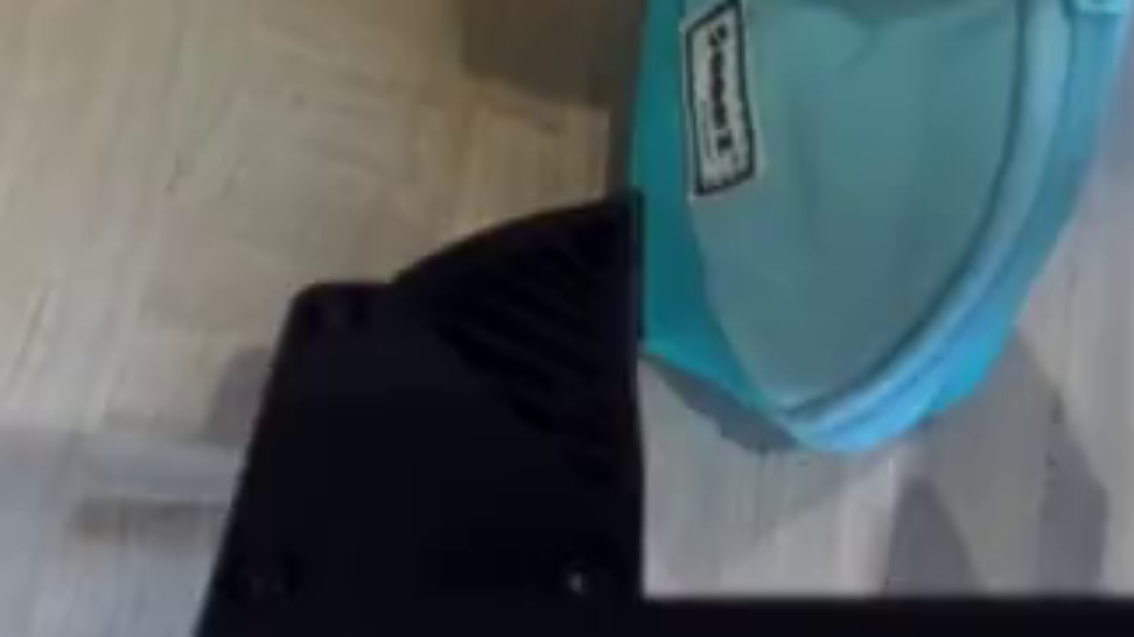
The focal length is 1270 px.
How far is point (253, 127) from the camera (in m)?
0.236
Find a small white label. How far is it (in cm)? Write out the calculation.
Pixel: (715, 40)
Edge pixels: (714, 10), (726, 191)
Apparent size = √((726 - 714)² + (191 - 10)²) = 181 px
Actual size ≈ 3.4 cm
Distance from the camera = focal length × actual size / apparent size = 1270 × 3.4 / 181 = 23.9 cm
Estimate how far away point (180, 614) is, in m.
0.208
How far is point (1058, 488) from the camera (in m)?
0.271
